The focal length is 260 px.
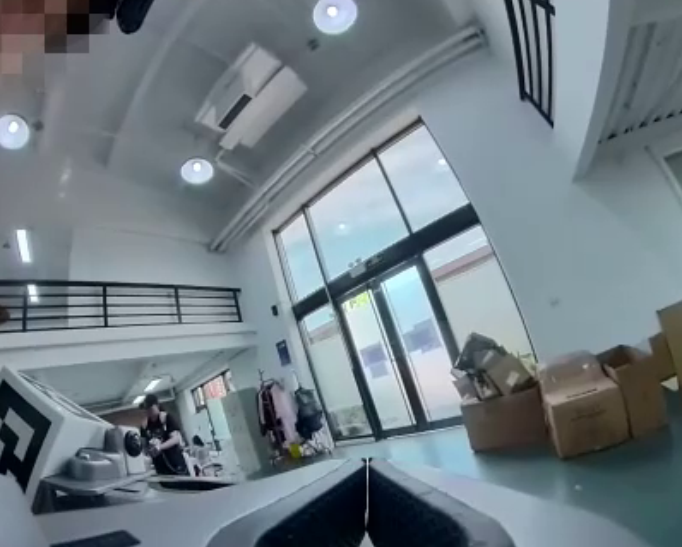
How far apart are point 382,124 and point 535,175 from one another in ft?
7.599

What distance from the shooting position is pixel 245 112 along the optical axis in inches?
143.83

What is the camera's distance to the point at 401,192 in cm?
391.9

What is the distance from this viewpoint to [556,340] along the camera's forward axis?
2.182 m

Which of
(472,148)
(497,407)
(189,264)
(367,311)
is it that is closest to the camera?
(497,407)

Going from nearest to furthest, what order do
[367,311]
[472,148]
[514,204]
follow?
[514,204] < [472,148] < [367,311]

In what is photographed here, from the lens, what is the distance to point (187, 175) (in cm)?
399.8

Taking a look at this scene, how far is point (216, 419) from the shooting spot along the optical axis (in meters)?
5.948

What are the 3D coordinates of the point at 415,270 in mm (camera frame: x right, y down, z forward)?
(1044, -68, 3587)

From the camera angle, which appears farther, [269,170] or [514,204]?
[269,170]

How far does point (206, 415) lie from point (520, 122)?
9173 mm

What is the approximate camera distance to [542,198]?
2.493m

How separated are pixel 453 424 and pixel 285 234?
456.7 cm

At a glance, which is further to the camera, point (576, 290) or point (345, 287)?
point (345, 287)

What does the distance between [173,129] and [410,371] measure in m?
5.662

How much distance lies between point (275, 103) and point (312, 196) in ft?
5.597

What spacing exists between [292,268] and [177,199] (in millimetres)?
3011

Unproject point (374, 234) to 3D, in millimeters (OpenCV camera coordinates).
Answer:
(517, -626, 4107)

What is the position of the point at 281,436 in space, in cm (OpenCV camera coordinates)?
(-106.0, 268.8, 376.6)

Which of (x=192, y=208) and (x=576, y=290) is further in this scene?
(x=192, y=208)

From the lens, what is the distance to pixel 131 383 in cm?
475.6

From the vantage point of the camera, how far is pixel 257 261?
5258mm

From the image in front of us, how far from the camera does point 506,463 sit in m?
1.502
